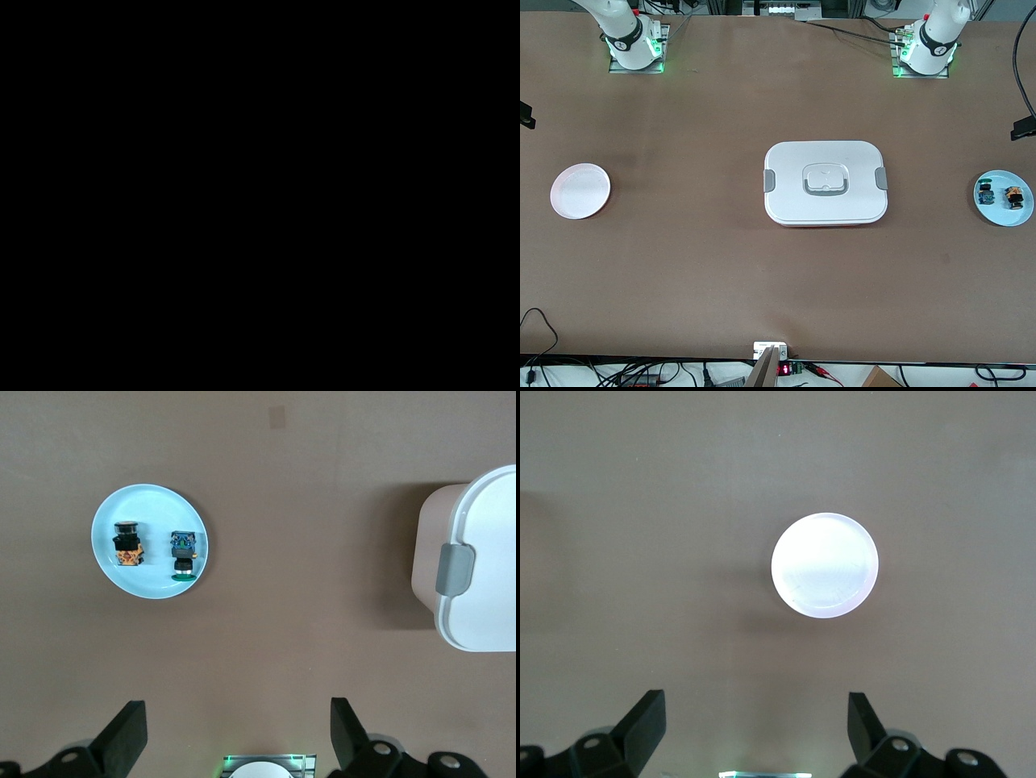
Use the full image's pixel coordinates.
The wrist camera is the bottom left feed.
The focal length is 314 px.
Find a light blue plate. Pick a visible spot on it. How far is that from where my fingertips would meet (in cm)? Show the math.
Where the fingertips would meet: pixel (240, 706), depth: about 16.4 cm
Light blue plate: pixel (154, 579), depth: about 53.2 cm
Forward = object depth - fingertip depth = 53.2 - 16.4 = 36.8 cm
Right of the fingertips: about -17.0 cm
Down from the fingertips: about -7.7 cm
Distance = sqrt(forward^2 + right^2 + down^2) = sqrt(36.8^2 + (-17.0)^2 + (-7.7)^2) = 41.3 cm
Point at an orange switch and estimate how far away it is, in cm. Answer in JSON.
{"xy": [127, 545], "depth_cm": 48.6}
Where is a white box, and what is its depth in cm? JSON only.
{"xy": [484, 560], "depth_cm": 36.5}
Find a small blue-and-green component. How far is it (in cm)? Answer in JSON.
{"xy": [183, 554], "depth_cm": 49.2}
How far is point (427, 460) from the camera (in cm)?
48.0
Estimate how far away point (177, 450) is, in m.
0.472
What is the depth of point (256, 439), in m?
0.469
